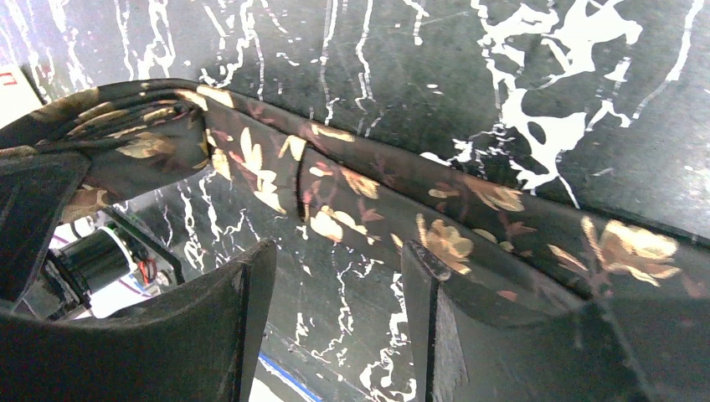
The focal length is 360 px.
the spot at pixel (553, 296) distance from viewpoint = 14.2 centimetres
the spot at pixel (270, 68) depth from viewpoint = 18.7 centimetres
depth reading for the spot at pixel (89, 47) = 28.0 centimetres
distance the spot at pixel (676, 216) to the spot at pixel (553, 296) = 4.9 centimetres
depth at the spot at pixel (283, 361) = 34.6 centimetres
